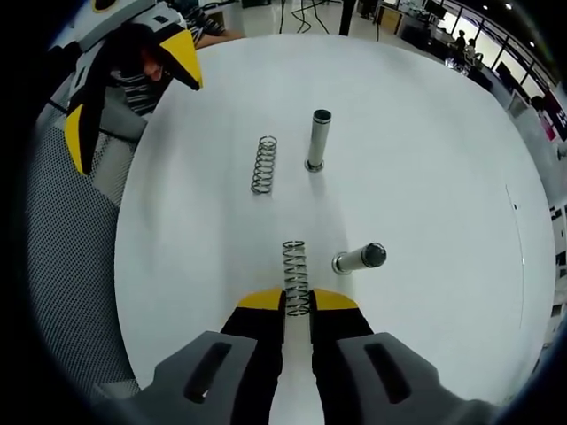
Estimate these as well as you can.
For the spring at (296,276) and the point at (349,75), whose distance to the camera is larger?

point at (349,75)

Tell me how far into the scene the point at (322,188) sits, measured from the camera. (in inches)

5.9

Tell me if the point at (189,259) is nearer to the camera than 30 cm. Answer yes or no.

Yes

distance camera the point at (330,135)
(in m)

0.172

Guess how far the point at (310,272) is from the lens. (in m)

0.127

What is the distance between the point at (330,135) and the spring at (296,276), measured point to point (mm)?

133

